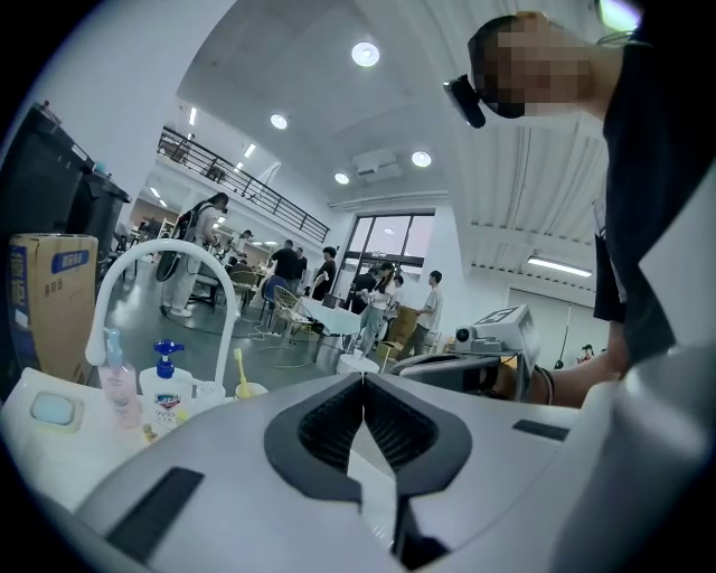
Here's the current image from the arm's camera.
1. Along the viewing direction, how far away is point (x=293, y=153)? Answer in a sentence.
In camera coordinates, point (x=293, y=153) has a depth of 480.1 cm.
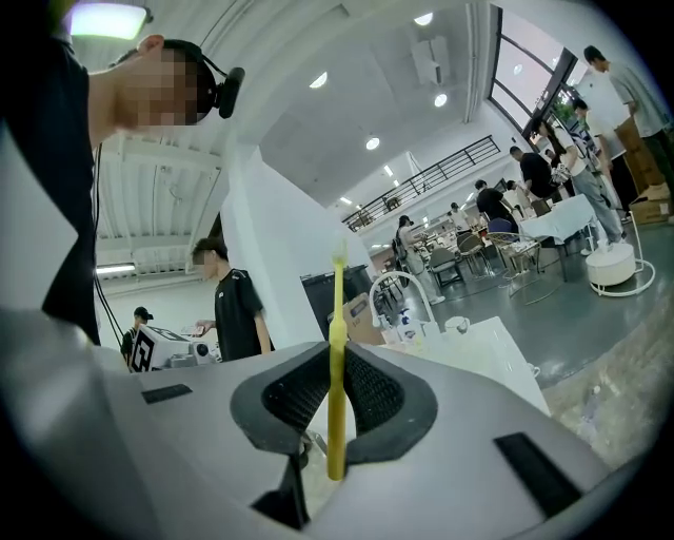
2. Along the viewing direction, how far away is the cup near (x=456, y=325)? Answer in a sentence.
In camera coordinates, the cup near (x=456, y=325) has a depth of 46.6 cm.
